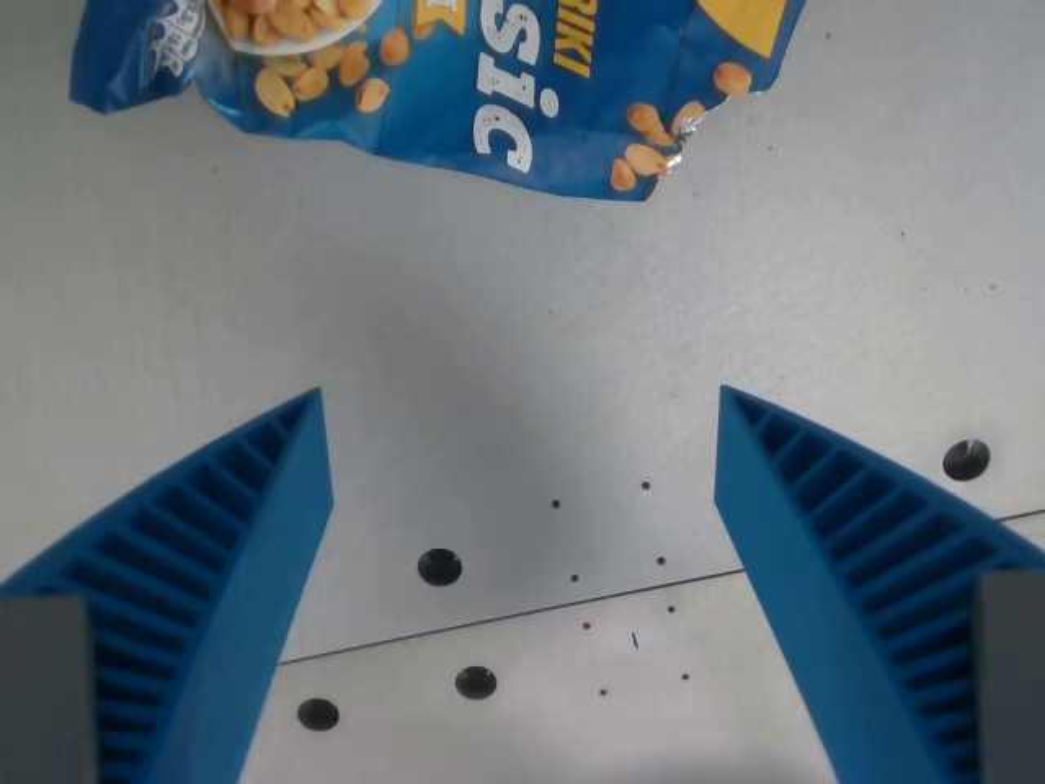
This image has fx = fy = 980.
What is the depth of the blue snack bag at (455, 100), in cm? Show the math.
True span ~ 18.9 cm
Edge pixels: (74, 100), (724, 100)
Apparent span = 724 - 74 = 650 px
Depth = focal length * true span / apparent span = 980 * 18.9 / 650 = 28.5 cm
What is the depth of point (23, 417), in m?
0.37
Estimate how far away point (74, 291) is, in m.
0.35
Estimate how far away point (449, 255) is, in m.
0.34
